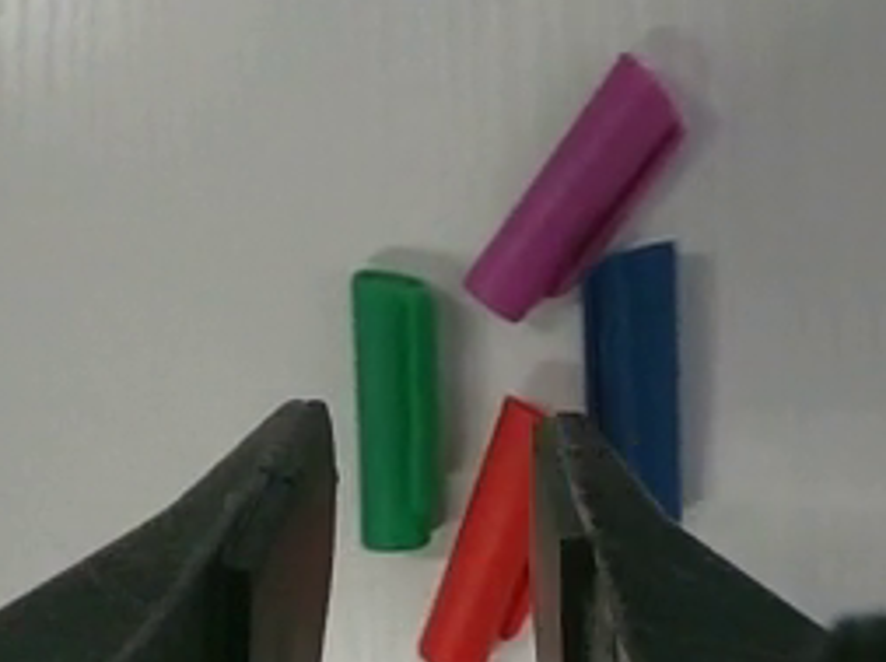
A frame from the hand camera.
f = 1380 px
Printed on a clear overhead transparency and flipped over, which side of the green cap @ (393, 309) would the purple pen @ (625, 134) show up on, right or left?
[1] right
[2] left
[2] left
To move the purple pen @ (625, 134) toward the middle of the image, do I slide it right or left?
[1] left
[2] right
[1] left
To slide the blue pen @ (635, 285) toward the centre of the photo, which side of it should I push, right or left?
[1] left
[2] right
[2] right
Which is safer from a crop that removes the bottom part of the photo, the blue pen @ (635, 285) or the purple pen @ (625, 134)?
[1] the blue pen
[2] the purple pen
[2] the purple pen
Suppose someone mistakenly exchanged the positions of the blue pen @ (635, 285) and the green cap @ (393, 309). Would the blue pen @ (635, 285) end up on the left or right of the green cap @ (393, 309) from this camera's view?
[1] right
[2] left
[2] left
